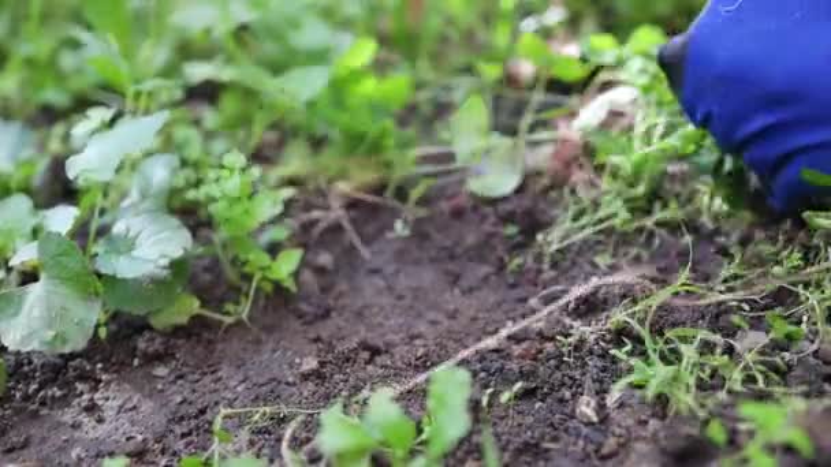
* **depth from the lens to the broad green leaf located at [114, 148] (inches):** 25.7
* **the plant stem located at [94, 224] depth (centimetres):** 67.8
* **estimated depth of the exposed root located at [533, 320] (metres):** 0.638
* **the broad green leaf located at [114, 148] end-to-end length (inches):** 2.0
